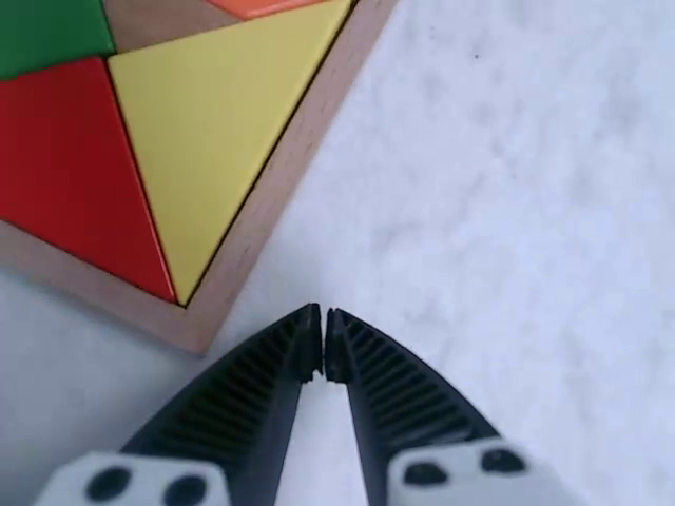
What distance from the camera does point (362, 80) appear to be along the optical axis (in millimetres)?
157

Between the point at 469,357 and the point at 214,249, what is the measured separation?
90 millimetres

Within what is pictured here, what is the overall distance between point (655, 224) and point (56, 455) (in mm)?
204

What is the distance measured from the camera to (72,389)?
0.14m

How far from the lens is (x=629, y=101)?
164 millimetres

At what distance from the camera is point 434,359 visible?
15.9 centimetres

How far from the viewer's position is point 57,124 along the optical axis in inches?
5.34

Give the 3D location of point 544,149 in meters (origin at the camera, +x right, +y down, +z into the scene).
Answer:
(0.066, -0.035, 0.160)

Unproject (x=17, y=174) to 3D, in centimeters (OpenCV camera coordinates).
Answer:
(-9.2, -2.2, 13.4)

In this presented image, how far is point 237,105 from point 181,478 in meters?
0.11

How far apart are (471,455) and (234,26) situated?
132 mm

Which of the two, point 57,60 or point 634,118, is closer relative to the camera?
point 57,60

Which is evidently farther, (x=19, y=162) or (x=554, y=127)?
(x=554, y=127)

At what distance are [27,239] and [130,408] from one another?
5.7 centimetres

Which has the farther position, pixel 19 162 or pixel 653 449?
pixel 653 449

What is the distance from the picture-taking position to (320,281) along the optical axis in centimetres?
15.4

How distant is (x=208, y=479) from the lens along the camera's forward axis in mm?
74

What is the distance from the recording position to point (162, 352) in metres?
0.14

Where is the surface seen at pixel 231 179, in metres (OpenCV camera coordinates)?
(-0.036, -0.023, 0.149)

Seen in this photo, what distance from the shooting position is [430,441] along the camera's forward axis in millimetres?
85

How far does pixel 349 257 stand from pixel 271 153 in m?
0.04
